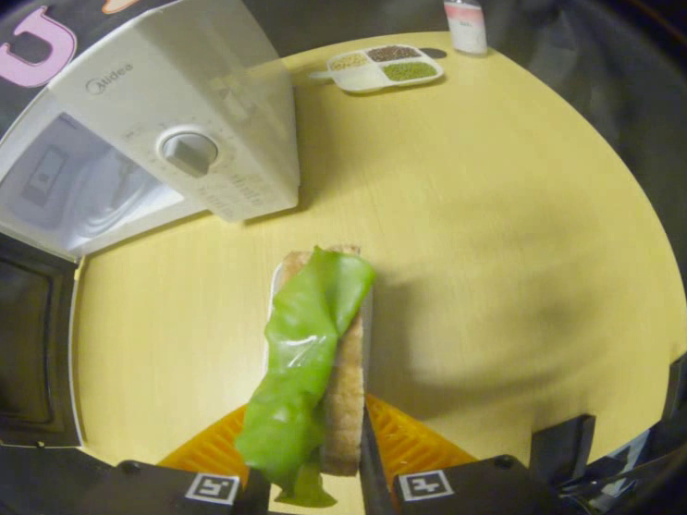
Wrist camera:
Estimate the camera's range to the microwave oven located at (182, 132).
161 millimetres
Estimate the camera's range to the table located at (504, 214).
229 millimetres
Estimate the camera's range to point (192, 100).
140 millimetres
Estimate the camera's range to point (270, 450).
78 millimetres
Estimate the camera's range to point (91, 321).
312 millimetres
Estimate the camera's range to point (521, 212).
225 millimetres
